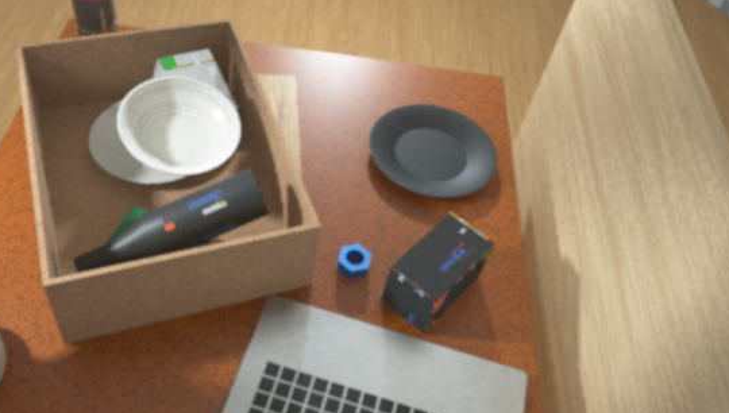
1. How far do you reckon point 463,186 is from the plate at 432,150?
approx 86 millimeters
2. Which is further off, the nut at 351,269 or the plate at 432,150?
The plate.
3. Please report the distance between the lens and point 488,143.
I'd estimate 1078 millimeters.
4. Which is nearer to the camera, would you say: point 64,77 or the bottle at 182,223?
The bottle at 182,223 is in front.
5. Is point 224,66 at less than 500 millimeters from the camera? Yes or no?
No
